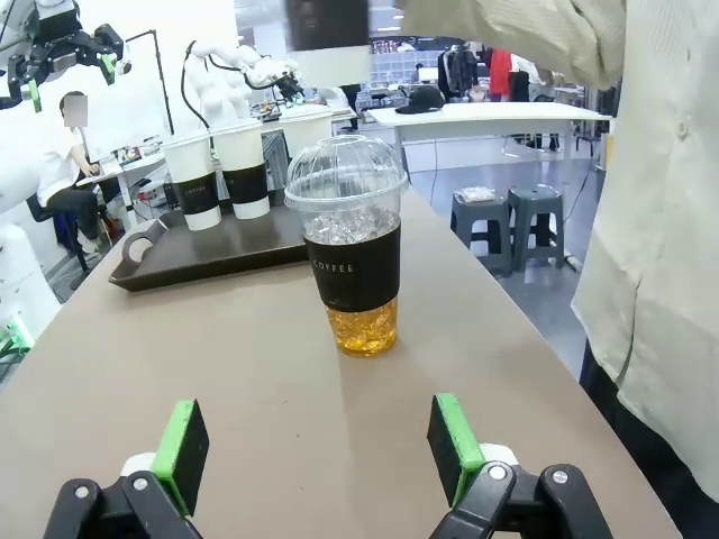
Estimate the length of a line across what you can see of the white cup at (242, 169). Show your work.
Real size ≈ 7.1 cm
Endpoints: (223, 174), (264, 165)
Size in pixels = √((264 − 223)² + (174 − 165)²) = 42 px
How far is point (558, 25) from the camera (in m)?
0.292
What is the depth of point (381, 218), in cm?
28.3
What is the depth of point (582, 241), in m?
2.358
